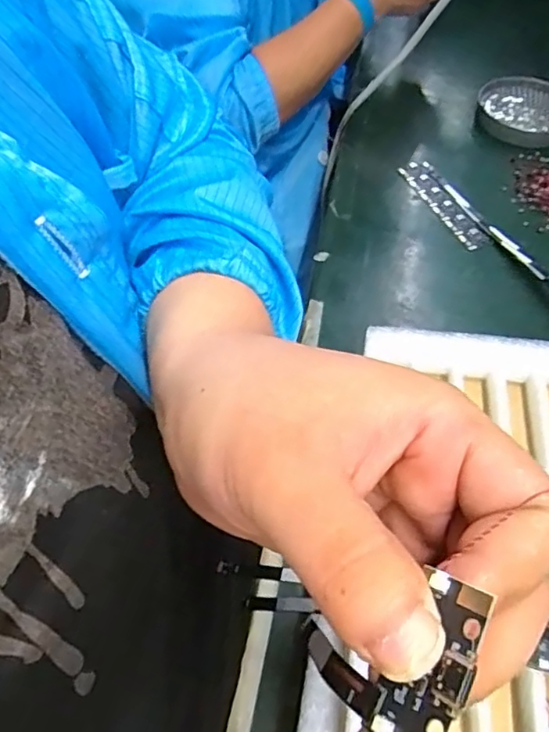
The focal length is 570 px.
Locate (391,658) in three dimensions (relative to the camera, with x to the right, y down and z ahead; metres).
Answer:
(0.024, 0.060, 0.121)

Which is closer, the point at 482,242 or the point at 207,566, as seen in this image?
the point at 207,566

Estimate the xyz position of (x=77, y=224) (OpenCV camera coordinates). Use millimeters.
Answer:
(-65, -48, 191)

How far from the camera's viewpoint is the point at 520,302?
491 mm

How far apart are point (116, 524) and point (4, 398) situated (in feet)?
0.407

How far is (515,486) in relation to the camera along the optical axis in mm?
140

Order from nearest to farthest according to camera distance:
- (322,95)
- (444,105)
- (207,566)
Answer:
(207,566)
(444,105)
(322,95)

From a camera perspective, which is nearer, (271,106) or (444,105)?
(271,106)

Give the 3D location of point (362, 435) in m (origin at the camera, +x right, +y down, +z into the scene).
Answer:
(0.024, 0.019, 0.152)

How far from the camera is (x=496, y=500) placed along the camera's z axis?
141 mm

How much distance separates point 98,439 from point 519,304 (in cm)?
40.5

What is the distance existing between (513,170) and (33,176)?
1.835 feet

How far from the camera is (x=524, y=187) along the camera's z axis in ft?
1.881

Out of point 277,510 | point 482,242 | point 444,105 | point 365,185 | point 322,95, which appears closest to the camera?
point 277,510

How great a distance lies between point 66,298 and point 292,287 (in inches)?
4.68

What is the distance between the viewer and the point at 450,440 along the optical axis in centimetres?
14.8

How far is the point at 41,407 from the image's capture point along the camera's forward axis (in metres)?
0.204

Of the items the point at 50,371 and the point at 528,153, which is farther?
the point at 528,153

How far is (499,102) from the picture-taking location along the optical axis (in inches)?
25.92

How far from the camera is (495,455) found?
14.5 centimetres

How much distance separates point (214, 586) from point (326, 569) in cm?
18.7

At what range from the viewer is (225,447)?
0.148m

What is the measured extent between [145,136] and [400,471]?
22.8 cm
